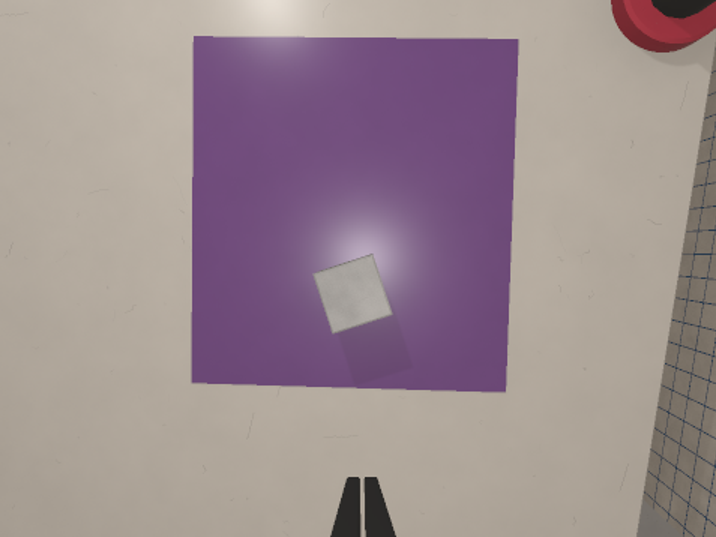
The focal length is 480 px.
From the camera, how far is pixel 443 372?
424 mm

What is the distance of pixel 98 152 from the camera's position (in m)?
0.423

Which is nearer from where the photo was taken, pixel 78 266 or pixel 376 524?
pixel 376 524

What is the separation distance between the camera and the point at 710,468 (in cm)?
65.4

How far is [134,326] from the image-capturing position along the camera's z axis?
43.0 centimetres

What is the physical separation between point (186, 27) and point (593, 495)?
1.806 ft

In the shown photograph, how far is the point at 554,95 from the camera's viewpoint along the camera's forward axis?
411mm

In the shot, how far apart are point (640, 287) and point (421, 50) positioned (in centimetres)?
28.1

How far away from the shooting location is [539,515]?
0.429 metres

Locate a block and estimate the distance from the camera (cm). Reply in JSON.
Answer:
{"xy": [351, 293], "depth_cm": 37.2}

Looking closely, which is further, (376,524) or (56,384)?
(56,384)

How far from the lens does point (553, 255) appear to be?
41.8 cm

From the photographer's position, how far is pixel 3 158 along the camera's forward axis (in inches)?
16.73

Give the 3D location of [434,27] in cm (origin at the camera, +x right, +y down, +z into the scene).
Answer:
(6.6, -20.8, 41.1)

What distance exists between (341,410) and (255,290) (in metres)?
0.133

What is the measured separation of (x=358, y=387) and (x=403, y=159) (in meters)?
0.206

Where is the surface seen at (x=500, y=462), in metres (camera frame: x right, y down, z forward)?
(0.128, 0.174, 0.428)
